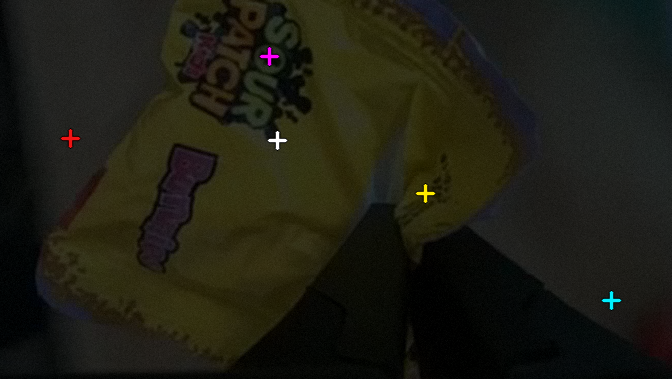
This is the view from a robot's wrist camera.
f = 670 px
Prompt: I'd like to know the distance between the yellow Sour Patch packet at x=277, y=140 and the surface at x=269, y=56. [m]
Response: Approx. 0.014 metres.

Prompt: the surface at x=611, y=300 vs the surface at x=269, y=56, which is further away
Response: The surface at x=611, y=300.

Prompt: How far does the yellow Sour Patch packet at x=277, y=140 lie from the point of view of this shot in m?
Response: Approx. 0.107 metres.

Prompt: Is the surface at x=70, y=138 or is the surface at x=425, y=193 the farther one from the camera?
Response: The surface at x=70, y=138.

